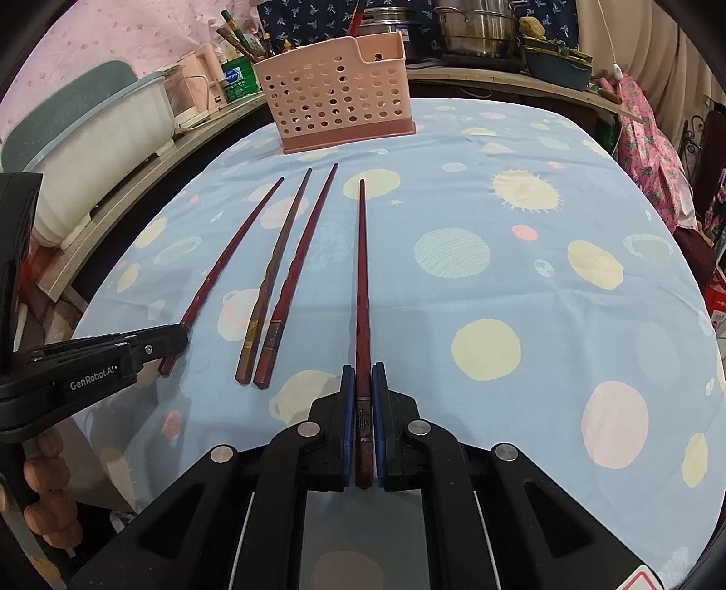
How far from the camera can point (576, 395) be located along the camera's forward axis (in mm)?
102

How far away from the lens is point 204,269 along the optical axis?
0.707ft

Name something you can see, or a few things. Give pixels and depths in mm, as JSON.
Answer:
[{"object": "table", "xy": [521, 282], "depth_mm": 147}, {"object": "pink perforated basket", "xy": [336, 95], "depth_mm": 271}]

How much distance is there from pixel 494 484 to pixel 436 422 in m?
0.060

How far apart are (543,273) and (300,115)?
0.334 metres

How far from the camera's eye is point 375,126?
0.304 meters

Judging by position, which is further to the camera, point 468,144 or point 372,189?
point 468,144

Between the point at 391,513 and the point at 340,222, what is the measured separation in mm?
194

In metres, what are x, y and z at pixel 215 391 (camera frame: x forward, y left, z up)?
(0.142, 0.087, -0.050)

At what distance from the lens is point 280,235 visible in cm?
21.4

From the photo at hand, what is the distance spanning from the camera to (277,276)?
0.188 metres

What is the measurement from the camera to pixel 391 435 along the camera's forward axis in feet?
0.232

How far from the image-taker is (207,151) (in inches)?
18.02

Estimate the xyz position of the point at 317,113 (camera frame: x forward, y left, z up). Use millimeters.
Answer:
(294, 60, 243)

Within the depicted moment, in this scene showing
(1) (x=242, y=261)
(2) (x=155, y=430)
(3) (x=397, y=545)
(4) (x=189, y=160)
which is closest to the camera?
(3) (x=397, y=545)

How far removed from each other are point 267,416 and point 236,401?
0.022 meters

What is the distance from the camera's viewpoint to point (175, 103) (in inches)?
20.98

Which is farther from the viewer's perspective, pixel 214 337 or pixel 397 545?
pixel 214 337
